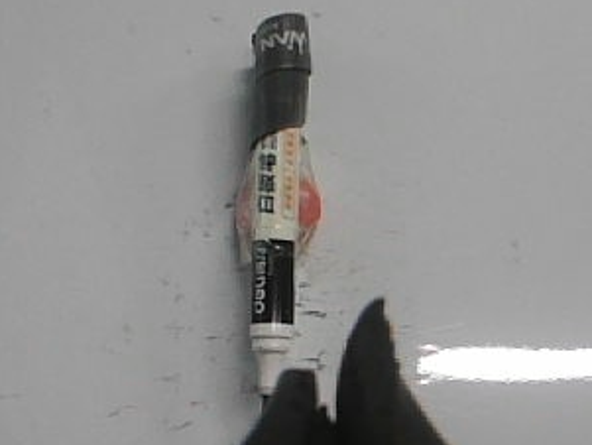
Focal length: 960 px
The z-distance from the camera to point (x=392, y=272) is 0.342 meters.
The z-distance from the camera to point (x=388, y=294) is 0.340 meters.
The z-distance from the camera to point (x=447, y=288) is 0.340 meters.
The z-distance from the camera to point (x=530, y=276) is 0.339 meters.
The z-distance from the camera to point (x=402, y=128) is 0.352 meters.
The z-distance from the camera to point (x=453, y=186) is 0.347 meters.
